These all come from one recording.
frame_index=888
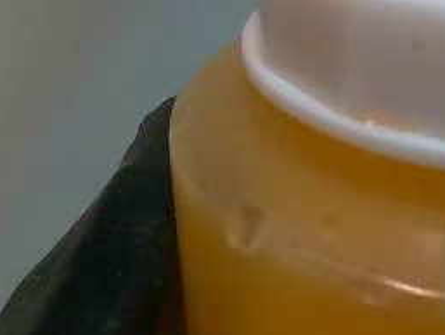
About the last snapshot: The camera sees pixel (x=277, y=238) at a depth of five centimetres.
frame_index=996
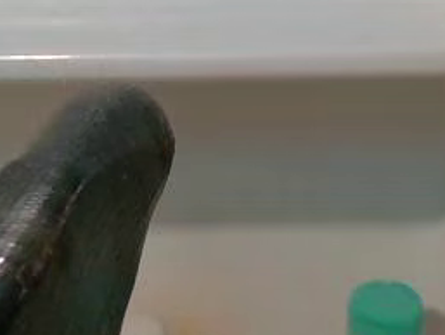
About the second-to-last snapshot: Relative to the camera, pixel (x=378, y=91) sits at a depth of five centimetres.
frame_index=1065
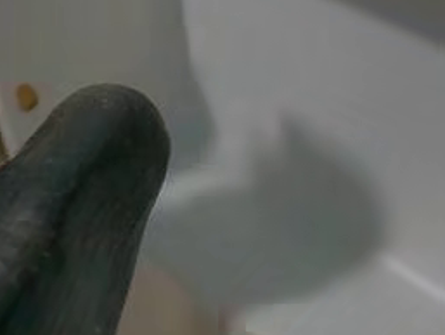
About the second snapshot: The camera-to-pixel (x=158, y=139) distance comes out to ten centimetres.
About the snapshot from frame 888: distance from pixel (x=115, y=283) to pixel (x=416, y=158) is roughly three centimetres
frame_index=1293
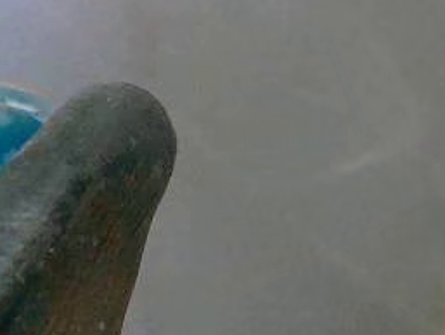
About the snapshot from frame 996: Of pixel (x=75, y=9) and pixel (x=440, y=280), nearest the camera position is pixel (x=75, y=9).
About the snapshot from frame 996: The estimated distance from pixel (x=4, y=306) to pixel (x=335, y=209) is twenty-two centimetres.
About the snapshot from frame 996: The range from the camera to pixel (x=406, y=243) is twenty-seven centimetres.
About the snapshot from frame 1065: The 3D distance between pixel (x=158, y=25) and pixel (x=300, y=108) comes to eight centimetres.
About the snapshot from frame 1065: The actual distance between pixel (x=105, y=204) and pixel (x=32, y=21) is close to twenty-three centimetres.
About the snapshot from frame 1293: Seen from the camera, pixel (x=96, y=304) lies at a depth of eight centimetres.
